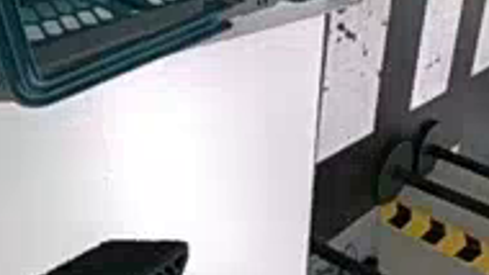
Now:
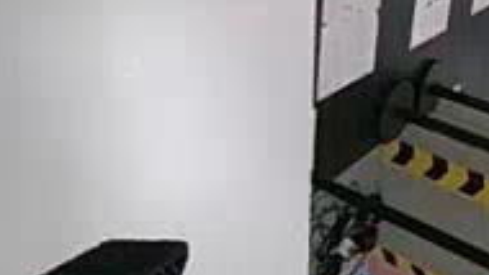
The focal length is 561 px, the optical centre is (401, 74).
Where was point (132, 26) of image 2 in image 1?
[139, 139]
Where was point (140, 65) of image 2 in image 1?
[144, 174]
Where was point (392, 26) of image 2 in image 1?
[393, 88]
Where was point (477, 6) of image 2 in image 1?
[477, 67]
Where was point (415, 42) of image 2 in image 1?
[415, 103]
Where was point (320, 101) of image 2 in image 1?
[319, 163]
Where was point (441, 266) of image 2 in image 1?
out of view
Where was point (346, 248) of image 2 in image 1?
out of view
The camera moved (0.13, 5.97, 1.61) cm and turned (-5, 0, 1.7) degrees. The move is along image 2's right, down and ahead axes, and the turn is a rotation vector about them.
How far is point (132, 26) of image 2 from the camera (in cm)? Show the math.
In image 1: (139, 139)
Lens distortion: small
Corrected for the turn = (139, 139) rotated by (5, 0, -1.7) degrees = (142, 97)
Shift in y = 97 - 26 = 71 px
Pixels from centre = 97 - 74 = 23 px
Depth = (focal length · move down - pixels from centre · move ahead) / shift = (561 · 5.97 - 23 · 1.61) / 71 = (3349.17 - 37.03) / 71 = 3312.14 / 71 = 46.6 cm
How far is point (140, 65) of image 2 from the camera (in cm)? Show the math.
In image 1: (144, 174)
Lens distortion: small
Corrected for the turn = (144, 174) rotated by (5, 0, -1.7) degrees = (149, 132)
Shift in y = 132 - 65 = 67 px
Pixels from centre = 132 - 74 = 58 px
Depth = (focal length · move down - pixels from centre · move ahead) / shift = (561 · 5.97 - 58 · 1.61) / 67 = (3349.17 - 93.38) / 67 = 3255.79 / 67 = 48.6 cm
